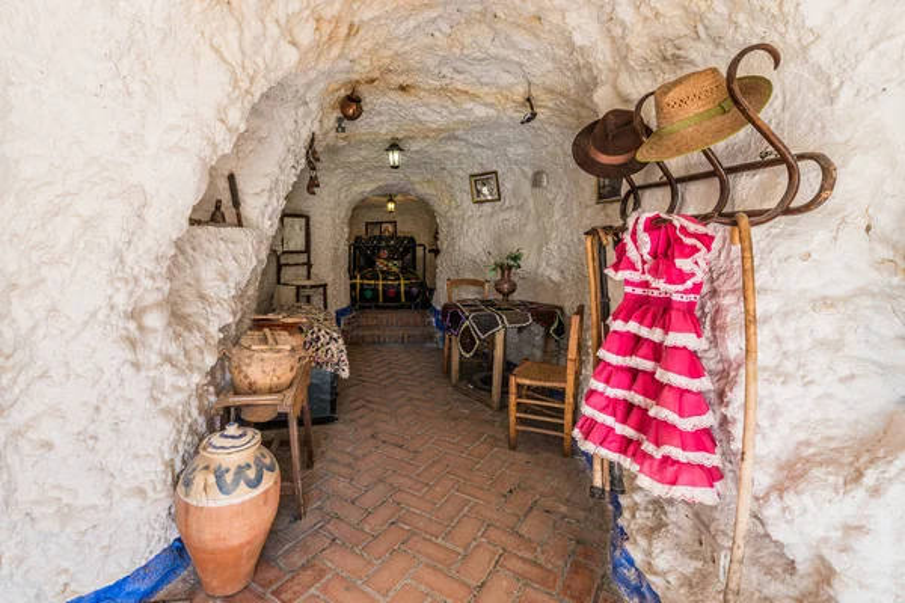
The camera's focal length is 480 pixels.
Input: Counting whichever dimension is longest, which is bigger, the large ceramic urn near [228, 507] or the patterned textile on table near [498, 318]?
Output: The patterned textile on table.
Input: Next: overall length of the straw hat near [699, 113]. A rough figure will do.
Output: 0.4 metres.
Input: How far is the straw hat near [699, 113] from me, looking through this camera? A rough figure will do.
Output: 1.2 metres.
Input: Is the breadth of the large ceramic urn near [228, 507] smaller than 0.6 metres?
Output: Yes.
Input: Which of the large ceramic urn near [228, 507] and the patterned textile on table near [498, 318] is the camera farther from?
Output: The patterned textile on table.
